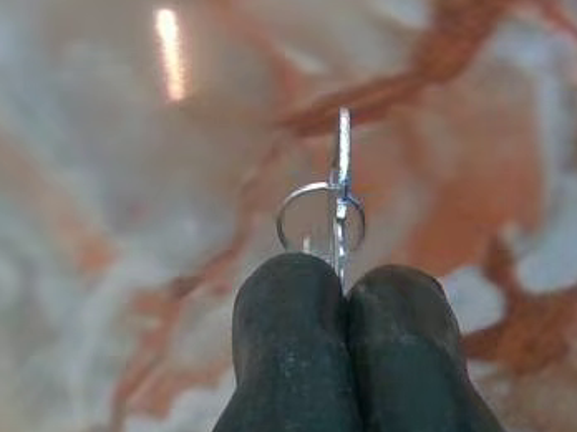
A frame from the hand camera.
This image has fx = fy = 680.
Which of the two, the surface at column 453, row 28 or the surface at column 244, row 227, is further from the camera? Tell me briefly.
The surface at column 244, row 227, I'd say.
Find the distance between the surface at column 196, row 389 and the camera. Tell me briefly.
It's roughly 26.9 centimeters from the lens.
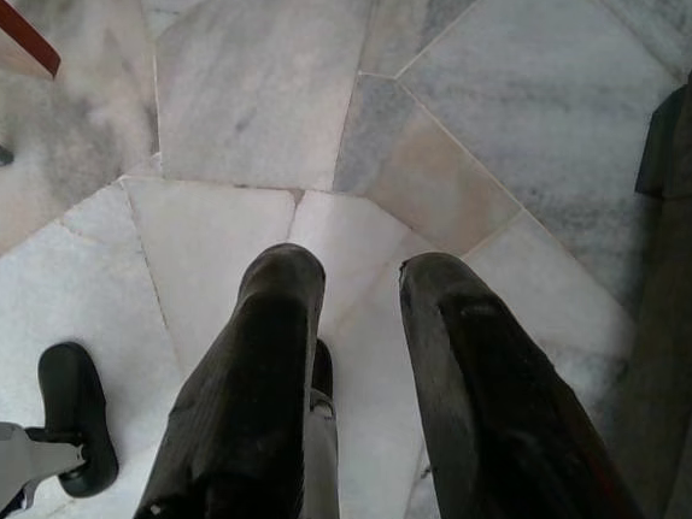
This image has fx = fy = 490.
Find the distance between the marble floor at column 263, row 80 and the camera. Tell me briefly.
It's roughly 66.0 centimeters from the lens.
